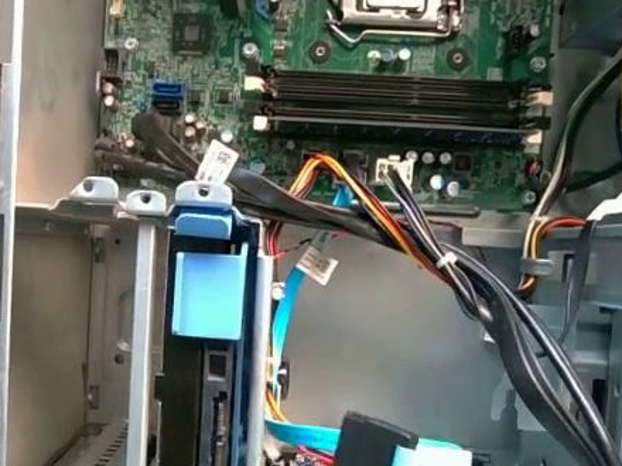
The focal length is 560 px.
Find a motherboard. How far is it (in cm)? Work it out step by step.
Position in the image: (380, 48)
Edge pixels: (105, 52), (548, 73)
Span in the image = sqrt((548 - 105)**2 + (73 - 52)**2) = 443 px
Physical span ~ 24.3 cm
Depth = focal length * physical span / span in the image = 560 * 24.3 / 443 = 30.7 cm
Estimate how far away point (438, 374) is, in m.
0.332
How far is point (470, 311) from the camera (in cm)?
25.7
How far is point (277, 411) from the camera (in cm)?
23.9
